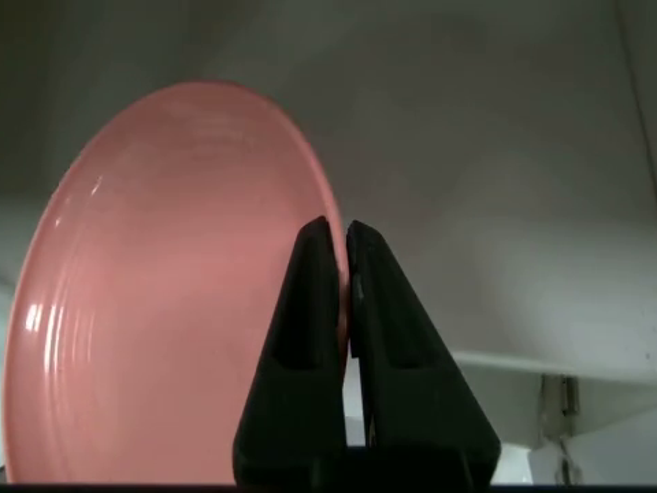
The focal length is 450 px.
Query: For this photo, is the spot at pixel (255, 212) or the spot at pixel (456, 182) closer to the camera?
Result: The spot at pixel (255, 212) is in front.
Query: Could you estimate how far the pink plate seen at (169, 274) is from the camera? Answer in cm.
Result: It's roughly 16.8 cm from the lens.
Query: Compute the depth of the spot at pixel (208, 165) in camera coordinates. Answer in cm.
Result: Maybe 15.9 cm.
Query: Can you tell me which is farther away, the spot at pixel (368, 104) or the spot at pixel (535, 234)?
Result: Looks like the spot at pixel (368, 104).
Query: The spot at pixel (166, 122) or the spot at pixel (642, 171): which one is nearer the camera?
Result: The nearer one is the spot at pixel (166, 122).
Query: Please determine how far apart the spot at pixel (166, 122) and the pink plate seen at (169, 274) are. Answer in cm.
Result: Around 5.7 cm, point to point.
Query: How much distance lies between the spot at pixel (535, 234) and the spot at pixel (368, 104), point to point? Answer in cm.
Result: Roughly 13.8 cm.
